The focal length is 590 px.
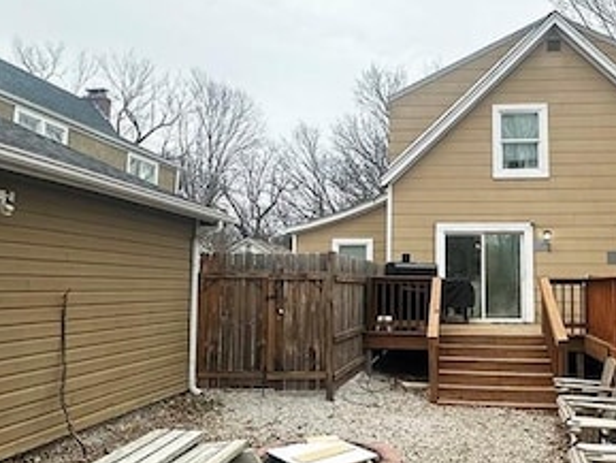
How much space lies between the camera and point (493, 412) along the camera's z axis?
7386 millimetres

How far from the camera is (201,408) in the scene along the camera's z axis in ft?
26.2

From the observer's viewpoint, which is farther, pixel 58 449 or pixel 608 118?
pixel 608 118

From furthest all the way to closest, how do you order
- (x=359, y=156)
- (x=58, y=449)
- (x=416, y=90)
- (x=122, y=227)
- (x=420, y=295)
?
(x=359, y=156) → (x=416, y=90) → (x=420, y=295) → (x=122, y=227) → (x=58, y=449)

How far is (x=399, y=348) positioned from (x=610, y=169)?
17.7 ft

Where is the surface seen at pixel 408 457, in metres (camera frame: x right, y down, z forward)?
(1.01, 2.20, 5.59)

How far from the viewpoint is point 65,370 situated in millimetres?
6761

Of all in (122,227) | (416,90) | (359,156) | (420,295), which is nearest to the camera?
(122,227)

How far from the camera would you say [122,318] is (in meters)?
7.71

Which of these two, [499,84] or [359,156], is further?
[359,156]

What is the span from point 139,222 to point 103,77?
25.9 meters

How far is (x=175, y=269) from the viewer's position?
29.1 ft

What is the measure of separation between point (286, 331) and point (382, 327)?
2095mm

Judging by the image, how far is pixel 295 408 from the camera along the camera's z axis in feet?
25.6

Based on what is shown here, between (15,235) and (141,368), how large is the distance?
2.57 m

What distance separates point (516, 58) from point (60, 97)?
46.1 ft

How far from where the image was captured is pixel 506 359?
28.0ft

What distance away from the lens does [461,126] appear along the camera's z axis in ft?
37.5

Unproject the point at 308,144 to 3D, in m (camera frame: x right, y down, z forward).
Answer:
(0.34, -4.95, 33.96)

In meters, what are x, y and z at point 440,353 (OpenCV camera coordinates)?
(2.09, 1.88, 8.80)

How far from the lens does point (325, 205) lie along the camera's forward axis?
3293cm

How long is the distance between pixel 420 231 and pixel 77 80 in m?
24.8

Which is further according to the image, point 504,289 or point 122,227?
point 504,289
